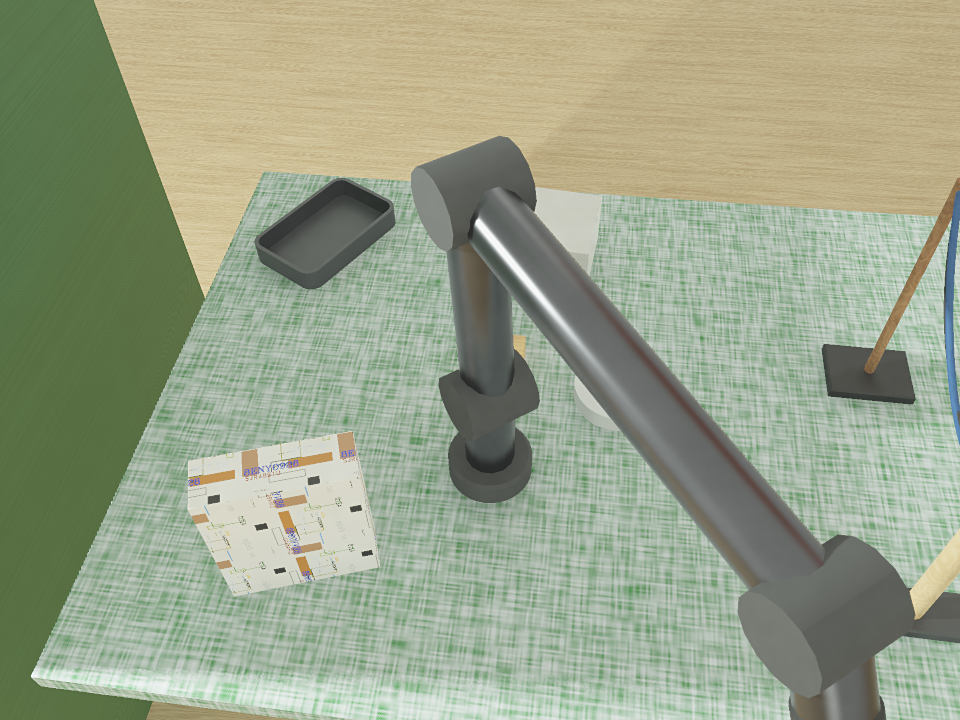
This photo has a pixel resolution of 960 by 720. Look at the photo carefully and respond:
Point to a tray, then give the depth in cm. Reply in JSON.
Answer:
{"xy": [325, 233], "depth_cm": 131.4}

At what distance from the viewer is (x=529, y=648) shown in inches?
35.53

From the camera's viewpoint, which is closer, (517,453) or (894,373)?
(517,453)

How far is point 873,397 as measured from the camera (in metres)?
1.089

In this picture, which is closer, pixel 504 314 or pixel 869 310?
pixel 504 314

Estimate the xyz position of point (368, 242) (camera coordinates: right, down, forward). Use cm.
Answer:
(-16.3, -17.2, 128.9)

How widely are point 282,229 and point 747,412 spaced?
0.707m

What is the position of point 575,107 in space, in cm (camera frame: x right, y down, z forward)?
(30.4, -80.4, 280.1)

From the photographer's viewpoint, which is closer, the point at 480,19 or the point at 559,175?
the point at 559,175

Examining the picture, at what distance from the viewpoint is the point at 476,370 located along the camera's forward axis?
0.866 m

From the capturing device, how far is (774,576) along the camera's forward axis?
1.877 ft

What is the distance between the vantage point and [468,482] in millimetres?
993

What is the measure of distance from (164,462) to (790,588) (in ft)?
2.507

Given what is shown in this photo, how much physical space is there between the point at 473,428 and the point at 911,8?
3.042 metres

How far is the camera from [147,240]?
145.0 cm

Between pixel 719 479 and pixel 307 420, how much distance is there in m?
0.625

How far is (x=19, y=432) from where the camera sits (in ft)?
3.784

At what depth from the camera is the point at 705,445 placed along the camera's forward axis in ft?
1.993
